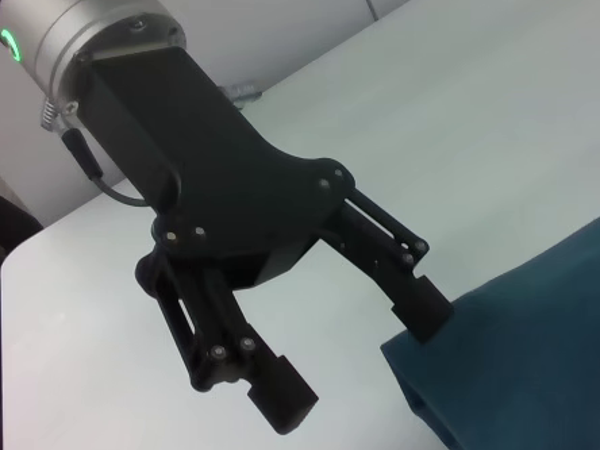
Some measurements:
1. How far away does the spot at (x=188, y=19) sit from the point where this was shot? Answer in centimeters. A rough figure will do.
77 centimeters
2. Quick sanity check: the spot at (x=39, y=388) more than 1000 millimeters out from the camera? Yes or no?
No
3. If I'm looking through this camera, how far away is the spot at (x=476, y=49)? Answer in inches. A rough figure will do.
26 inches
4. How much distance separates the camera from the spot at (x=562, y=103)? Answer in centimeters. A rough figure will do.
55 centimeters
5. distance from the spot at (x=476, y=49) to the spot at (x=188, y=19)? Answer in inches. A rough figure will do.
11 inches
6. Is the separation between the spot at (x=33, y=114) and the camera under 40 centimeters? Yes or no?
No
